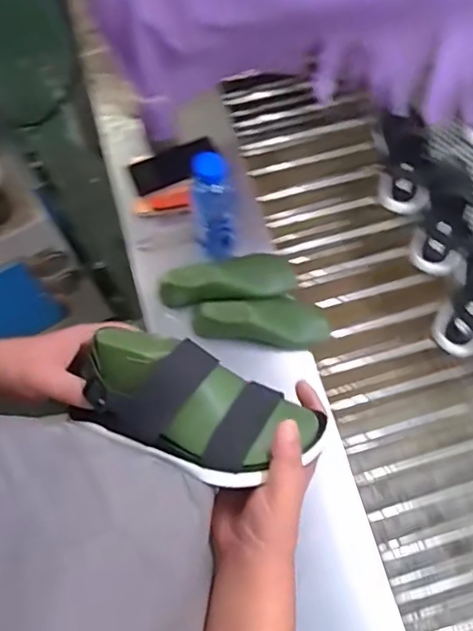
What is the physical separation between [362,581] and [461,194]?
2.085 ft

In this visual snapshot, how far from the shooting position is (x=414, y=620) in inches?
34.70

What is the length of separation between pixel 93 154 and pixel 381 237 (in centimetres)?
114.2

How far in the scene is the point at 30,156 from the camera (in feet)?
6.002

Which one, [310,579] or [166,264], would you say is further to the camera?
[166,264]

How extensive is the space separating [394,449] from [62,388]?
0.696m

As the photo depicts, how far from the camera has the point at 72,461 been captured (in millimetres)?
353

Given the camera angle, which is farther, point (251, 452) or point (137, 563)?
point (251, 452)

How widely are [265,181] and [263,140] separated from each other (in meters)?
0.079

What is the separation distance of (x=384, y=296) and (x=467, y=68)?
0.394 m

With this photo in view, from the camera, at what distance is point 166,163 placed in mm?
951

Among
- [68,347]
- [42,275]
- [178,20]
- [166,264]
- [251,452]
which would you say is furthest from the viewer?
[42,275]

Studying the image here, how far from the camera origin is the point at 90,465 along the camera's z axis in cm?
36.3

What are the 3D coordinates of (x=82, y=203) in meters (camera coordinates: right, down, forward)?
(-0.501, -0.364, 1.805)

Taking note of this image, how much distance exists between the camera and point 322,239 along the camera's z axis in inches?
40.88

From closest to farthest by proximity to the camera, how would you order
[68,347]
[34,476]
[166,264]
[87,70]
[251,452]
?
[34,476]
[251,452]
[68,347]
[166,264]
[87,70]

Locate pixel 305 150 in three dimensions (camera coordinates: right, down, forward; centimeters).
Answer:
(13.6, -32.3, 106.6)

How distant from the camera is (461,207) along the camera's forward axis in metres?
0.922

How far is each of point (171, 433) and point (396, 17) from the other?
0.705 metres

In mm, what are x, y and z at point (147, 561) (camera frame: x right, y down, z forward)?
(-57, 159, 349)

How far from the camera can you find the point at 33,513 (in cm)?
29.9

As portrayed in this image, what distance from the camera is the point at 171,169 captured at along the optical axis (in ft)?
3.106

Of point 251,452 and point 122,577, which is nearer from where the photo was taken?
point 122,577
